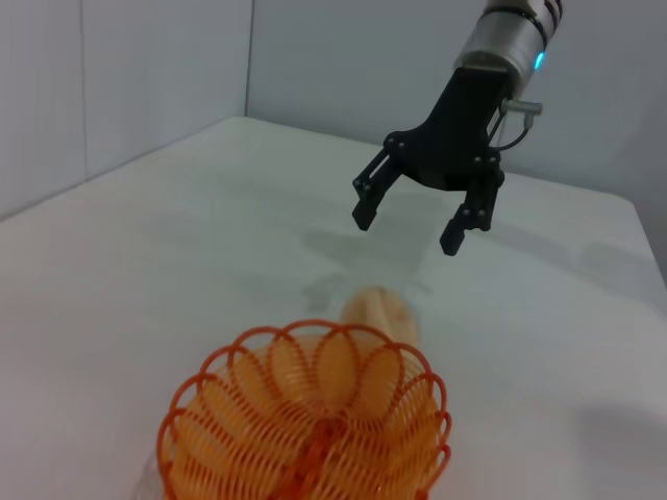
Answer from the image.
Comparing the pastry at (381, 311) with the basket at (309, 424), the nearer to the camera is the basket.
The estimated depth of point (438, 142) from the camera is 46.3 cm.
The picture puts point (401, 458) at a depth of 35.1 cm.
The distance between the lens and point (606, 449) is 40.8 cm.
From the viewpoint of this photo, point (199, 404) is 35.5 cm away.
